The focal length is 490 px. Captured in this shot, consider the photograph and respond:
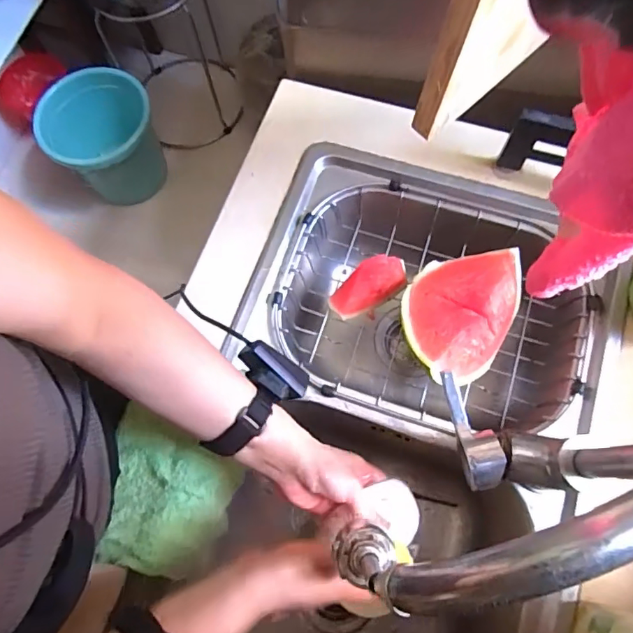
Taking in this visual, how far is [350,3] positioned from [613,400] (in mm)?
564

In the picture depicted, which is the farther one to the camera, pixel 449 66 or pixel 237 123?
pixel 237 123

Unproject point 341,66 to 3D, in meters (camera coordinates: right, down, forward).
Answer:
(0.036, -0.358, 0.700)

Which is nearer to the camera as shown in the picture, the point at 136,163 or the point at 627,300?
the point at 627,300

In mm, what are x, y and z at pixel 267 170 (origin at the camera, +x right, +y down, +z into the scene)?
(-64, -192, 639)

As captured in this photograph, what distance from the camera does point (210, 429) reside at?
1.380 feet

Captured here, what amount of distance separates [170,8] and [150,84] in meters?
0.729

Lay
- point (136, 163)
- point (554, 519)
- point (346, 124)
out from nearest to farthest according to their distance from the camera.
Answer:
point (554, 519)
point (346, 124)
point (136, 163)

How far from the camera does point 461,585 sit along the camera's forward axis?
0.739 feet

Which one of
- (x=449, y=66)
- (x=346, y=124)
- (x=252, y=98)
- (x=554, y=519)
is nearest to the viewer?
(x=449, y=66)

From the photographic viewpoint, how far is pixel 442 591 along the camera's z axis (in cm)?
23.1

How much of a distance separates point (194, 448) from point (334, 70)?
21.84 inches

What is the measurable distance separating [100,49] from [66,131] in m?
0.387

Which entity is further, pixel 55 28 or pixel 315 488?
pixel 55 28

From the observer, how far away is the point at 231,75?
1.723 meters

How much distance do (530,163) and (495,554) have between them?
521 millimetres

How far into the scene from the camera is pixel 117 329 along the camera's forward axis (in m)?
0.358

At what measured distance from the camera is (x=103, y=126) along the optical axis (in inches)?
55.46

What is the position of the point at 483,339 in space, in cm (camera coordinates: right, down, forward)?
(19.2, 2.6, 55.9)

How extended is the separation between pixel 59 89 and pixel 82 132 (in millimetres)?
147

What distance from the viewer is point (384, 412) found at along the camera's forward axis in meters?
0.540

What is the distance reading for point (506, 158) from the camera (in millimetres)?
614

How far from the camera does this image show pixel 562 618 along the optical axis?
1.516 feet
